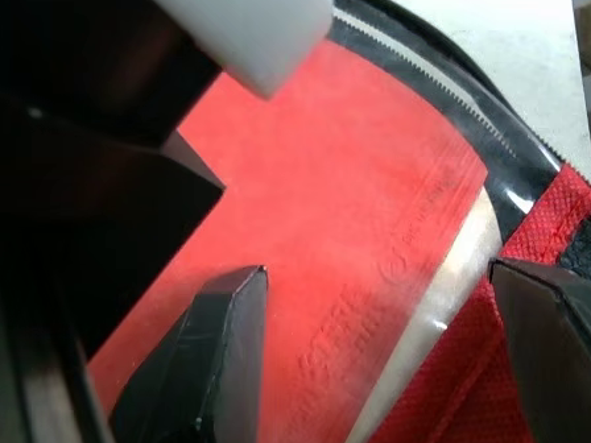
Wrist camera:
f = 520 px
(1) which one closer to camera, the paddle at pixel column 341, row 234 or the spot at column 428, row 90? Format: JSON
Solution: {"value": "paddle at pixel column 341, row 234"}
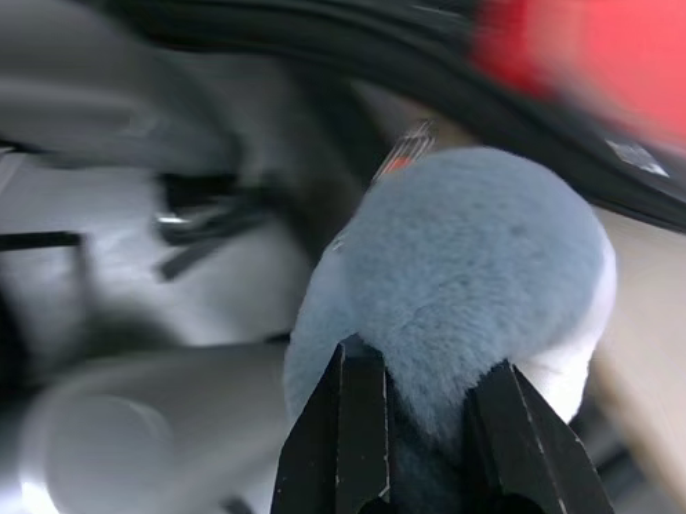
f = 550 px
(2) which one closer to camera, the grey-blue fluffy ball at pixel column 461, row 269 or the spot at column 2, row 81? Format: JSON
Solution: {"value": "grey-blue fluffy ball at pixel column 461, row 269"}
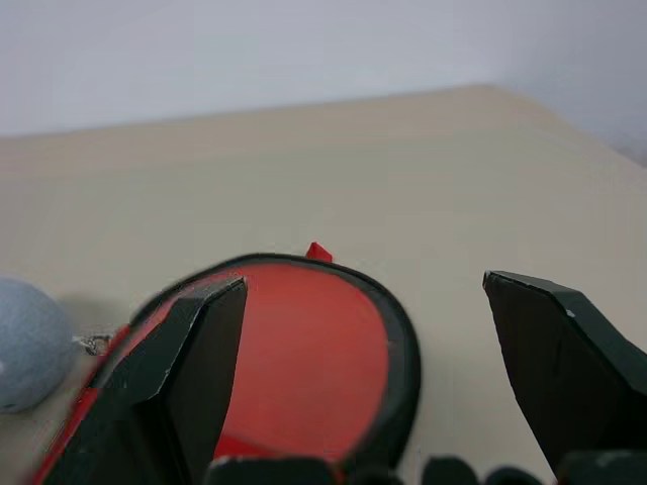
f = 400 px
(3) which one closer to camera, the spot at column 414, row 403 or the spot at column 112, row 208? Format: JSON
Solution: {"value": "spot at column 414, row 403"}
